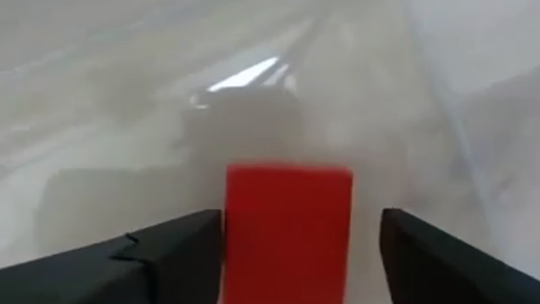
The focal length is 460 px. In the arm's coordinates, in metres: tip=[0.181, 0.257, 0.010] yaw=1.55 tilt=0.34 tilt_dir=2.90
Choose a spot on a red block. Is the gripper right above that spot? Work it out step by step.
Red block: at (287, 275)
Where the gripper would land: (300, 229)
Offset right in the picture: about -0.003 m
Offset up in the picture: about -0.011 m
Picture right, in the arm's axes = (cos(yaw), sin(yaw)) = (cos(1.55), sin(1.55)) = (0.021, 1.000)
Picture up, in the arm's axes = (-sin(yaw), cos(yaw)) = (-1.000, 0.021)
Move = offset right * picture right + offset up * picture up = -0.003 * (0.021, 1.000) + (-0.011) * (-1.000, 0.021) = (0.011, -0.003) m
New position = tip + move = (0.181, 0.257) + (0.011, -0.003) = (0.192, 0.254) m
Distance to move = sqrt(0.011^2 + (-0.003)^2) = 0.011 m
Lined up (within 0.02 m)? 0.011 < 0.02, so yes
